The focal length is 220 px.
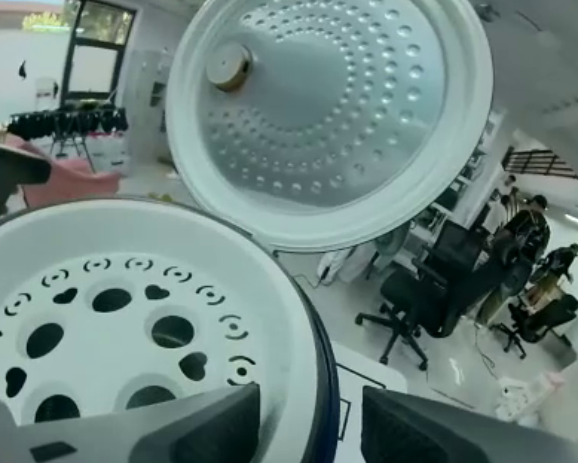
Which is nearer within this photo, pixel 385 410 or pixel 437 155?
pixel 385 410

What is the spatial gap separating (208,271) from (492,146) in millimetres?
3602

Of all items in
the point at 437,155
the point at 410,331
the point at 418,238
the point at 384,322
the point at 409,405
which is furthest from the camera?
the point at 418,238

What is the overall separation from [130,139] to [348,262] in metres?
3.911

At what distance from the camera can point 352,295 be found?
200.2 cm

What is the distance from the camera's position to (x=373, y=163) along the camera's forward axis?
0.160 meters

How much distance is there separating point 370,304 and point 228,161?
2.063 meters

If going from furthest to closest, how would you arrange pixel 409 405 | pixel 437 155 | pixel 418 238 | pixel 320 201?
pixel 418 238, pixel 320 201, pixel 437 155, pixel 409 405

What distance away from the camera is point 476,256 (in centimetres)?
178.3

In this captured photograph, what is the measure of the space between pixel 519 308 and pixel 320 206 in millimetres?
3384

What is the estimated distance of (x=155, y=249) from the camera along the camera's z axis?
0.150m

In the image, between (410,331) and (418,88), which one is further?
(410,331)

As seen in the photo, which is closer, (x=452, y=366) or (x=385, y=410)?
(x=385, y=410)

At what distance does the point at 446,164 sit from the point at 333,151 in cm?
8.1

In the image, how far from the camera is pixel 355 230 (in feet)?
0.530

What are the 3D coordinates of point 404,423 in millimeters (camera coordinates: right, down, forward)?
(39, 65, 53)

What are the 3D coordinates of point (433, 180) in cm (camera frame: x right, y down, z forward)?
(9.4, -3.7, 13.2)

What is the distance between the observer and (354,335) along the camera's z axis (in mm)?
1536

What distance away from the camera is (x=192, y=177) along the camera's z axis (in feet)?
0.689

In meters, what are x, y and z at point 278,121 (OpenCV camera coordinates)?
(-0.010, -0.091, 0.183)

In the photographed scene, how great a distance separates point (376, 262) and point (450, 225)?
851 millimetres

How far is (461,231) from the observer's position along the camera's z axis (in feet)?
6.139

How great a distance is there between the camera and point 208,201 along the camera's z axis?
0.669ft
